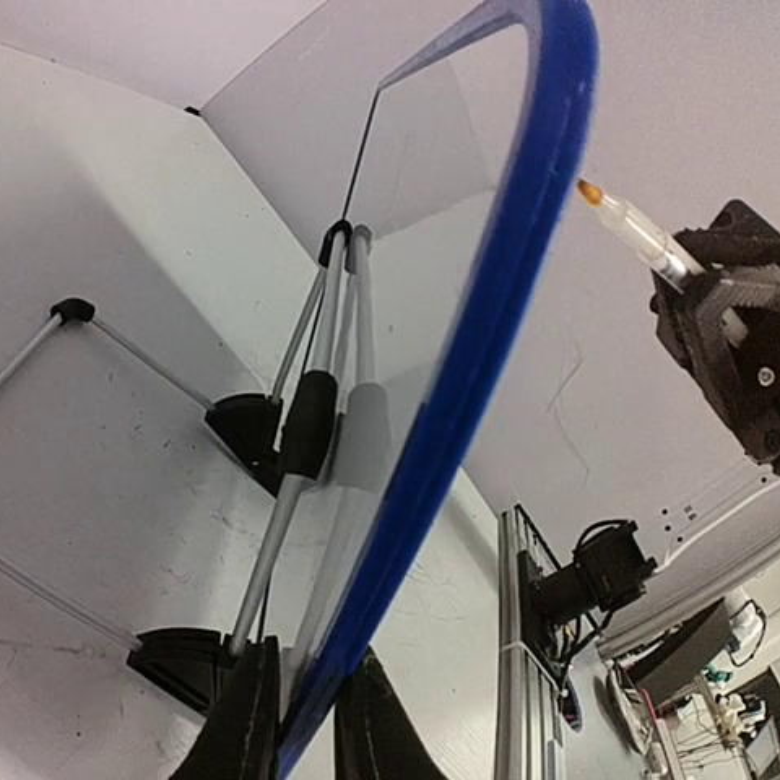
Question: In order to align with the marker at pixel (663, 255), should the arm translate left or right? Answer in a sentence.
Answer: With the gripper as reference, the marker at pixel (663, 255) sits to the right.

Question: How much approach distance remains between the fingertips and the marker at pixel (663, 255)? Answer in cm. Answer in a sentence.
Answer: Counting only the direction the gripper points, the marker at pixel (663, 255) is ahead of the jaw tips by 6.3 centimeters.

